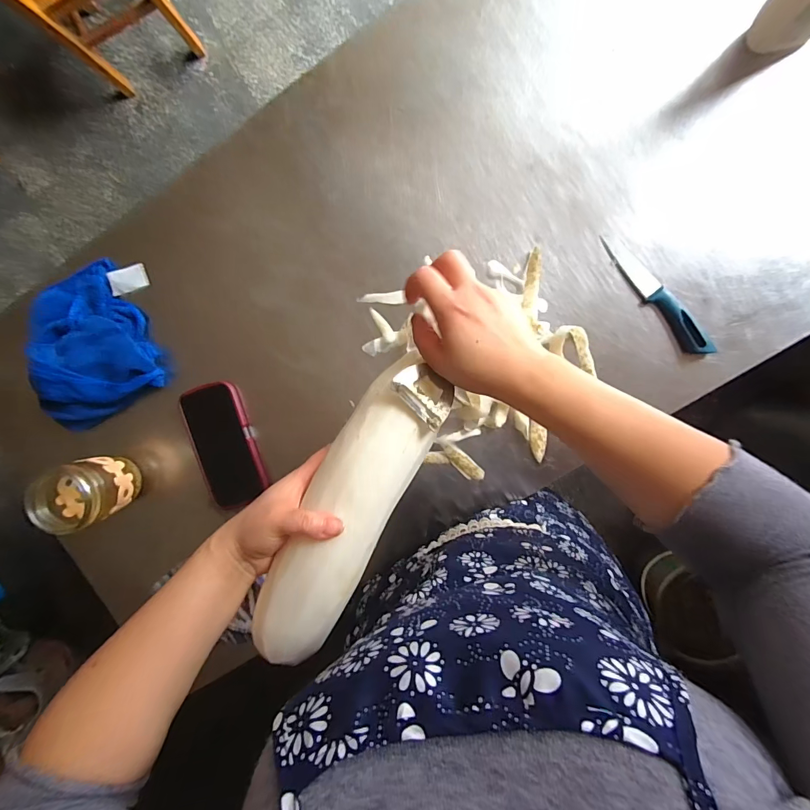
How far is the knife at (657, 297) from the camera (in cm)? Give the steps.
Opposite edges: (611, 241), (704, 356)
Real size across the line of sight ≈ 17.5 cm
Size in pixels = √((704 − 611)² + (356 − 241)²) = 148 px
Focal length ≈ 400 px
Depth = focal length × real size / size in pixels = 400 × 17.5 / 148 = 47.3 cm
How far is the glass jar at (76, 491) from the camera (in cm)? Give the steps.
Opposite edges: (27, 517), (138, 466)
Real size across the line of sight ≈ 15.3 cm
Size in pixels = √((138 − 27)² + (517 − 466)²) = 122 px
Depth = focal length × real size / size in pixels = 400 × 15.3 / 122 = 50.2 cm
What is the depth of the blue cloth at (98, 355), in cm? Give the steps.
Opposite edges: (51, 285), (121, 411)
Real size across the line of sight ≈ 19.0 cm
Size in pixels = √((121 − 51)² + (411 − 285)²) = 144 px
Depth = focal length × real size / size in pixels = 400 × 19.0 / 144 = 52.8 cm
